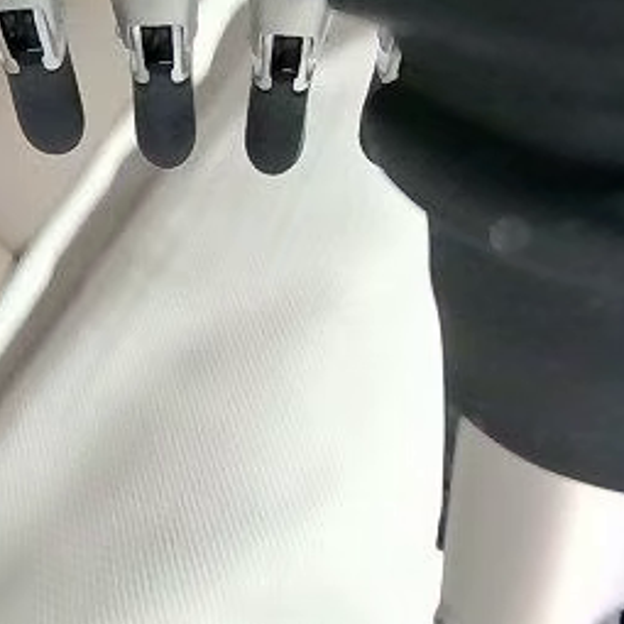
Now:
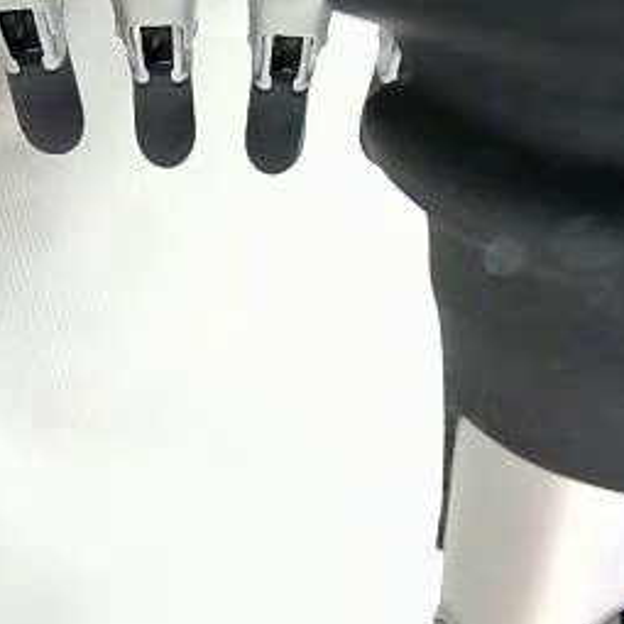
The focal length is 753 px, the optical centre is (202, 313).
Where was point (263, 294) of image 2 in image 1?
hidden
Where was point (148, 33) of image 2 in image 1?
on the gripper
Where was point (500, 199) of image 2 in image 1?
on the gripper
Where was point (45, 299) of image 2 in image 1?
[299, 476]
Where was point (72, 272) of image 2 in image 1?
[319, 446]
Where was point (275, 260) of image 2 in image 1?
hidden
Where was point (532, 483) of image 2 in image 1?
on the gripper
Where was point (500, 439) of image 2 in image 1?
on the gripper
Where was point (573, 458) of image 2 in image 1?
on the gripper
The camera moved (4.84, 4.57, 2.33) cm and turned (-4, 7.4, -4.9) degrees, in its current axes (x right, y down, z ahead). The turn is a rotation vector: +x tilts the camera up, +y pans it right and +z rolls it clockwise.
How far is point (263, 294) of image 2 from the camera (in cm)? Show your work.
Same point in image 1: hidden, so can't triangulate
Estimated depth ~ 30.4 cm
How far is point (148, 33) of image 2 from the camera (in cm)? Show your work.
Same point in image 1: it moves with the camera, so can't triangulate
Estimated depth ~ 13.5 cm
